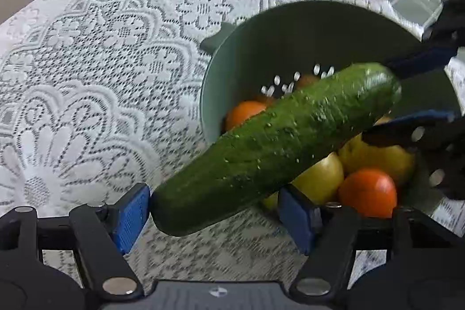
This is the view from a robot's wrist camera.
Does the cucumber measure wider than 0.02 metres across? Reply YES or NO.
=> YES
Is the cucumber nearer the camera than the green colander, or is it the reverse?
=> The cucumber
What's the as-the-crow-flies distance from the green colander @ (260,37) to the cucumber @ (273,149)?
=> Roughly 0.151 metres
